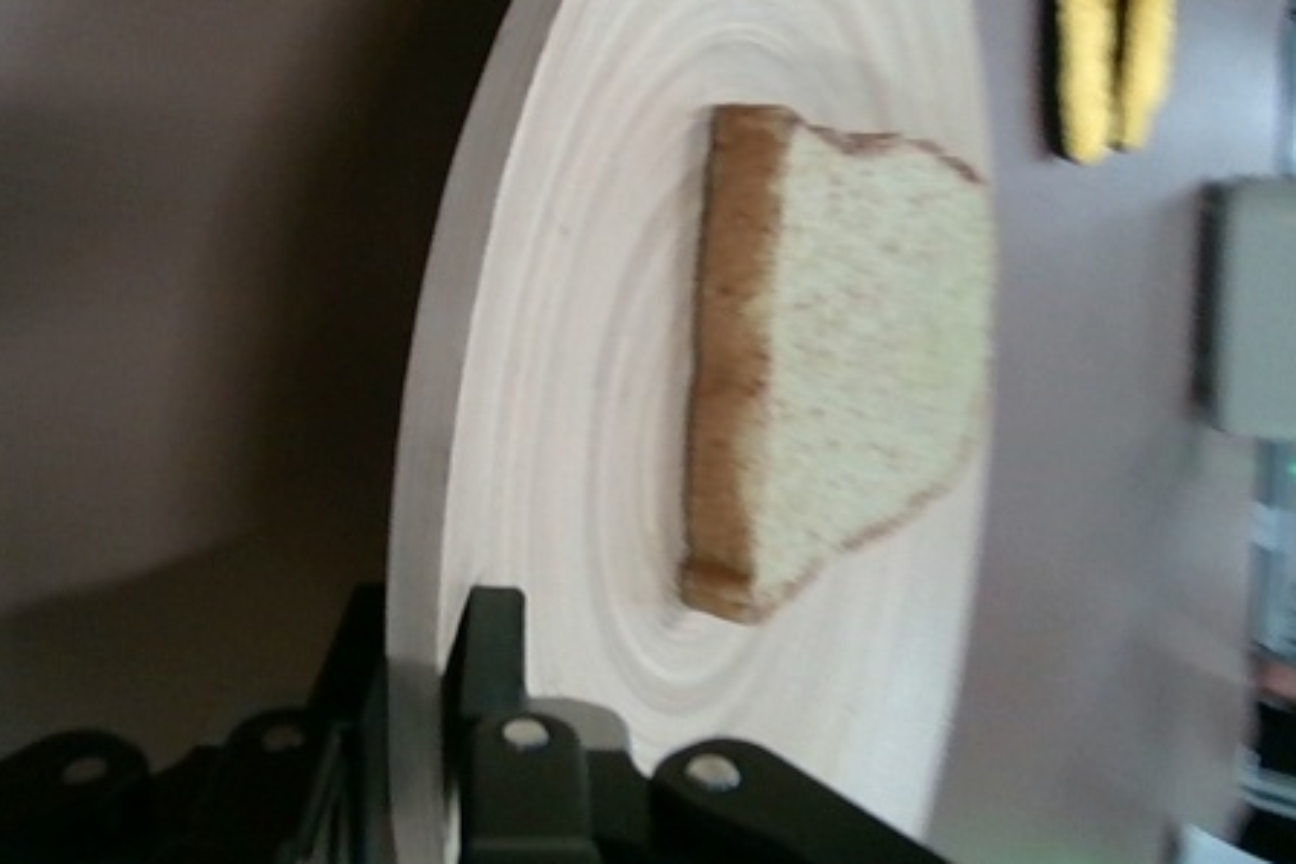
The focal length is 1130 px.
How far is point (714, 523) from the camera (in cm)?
25.0
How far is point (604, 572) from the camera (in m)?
0.227
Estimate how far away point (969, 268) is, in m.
0.333
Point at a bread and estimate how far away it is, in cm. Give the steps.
Location: (845, 242)
Opposite edges: (828, 563), (856, 135)
Size in the image = sqrt((856 - 828)^2 + (563 - 135)^2) = 429 px
Physical size ≈ 10.5 cm
Depth = focal length * physical size / size in the image = 1130 * 10.5 / 429 = 27.7 cm
